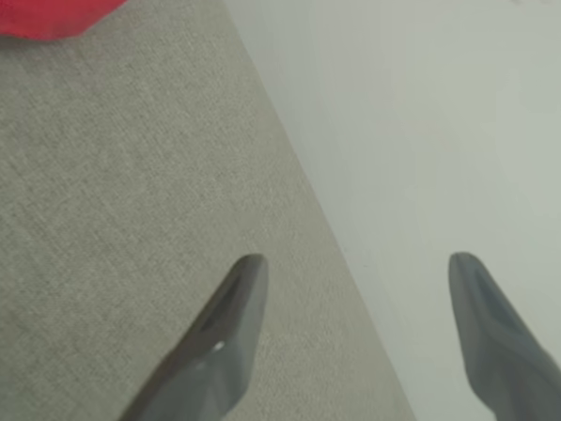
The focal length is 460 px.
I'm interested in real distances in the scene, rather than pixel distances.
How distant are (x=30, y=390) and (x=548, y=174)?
591 millimetres

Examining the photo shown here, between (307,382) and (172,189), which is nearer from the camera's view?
(172,189)

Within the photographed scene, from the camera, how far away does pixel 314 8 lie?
54.5cm

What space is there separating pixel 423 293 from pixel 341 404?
391 millimetres

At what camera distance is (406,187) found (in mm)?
621

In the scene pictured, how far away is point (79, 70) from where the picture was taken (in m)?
0.22

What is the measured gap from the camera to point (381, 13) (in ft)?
1.72

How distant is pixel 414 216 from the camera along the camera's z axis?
638mm

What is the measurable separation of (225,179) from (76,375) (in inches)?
5.94

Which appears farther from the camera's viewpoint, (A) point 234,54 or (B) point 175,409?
(A) point 234,54

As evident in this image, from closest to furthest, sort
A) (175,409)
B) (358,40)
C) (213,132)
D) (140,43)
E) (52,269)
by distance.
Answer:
(175,409)
(52,269)
(140,43)
(213,132)
(358,40)

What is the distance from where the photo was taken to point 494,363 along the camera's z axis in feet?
0.24

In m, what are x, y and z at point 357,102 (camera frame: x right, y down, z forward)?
(0.096, -0.136, 0.583)

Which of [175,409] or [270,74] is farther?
[270,74]

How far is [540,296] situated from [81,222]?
666mm

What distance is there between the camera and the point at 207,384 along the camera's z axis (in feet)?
0.25

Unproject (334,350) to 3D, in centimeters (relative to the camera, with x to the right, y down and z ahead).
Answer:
(4.3, 11.5, 37.4)

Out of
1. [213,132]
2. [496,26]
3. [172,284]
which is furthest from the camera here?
[496,26]

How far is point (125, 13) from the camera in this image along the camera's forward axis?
0.861ft

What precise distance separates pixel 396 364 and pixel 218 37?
2.109ft

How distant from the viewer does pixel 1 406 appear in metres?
0.16

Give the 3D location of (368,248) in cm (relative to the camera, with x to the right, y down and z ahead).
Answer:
(13.2, 5.7, 68.8)

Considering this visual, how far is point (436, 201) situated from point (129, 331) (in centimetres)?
50.2
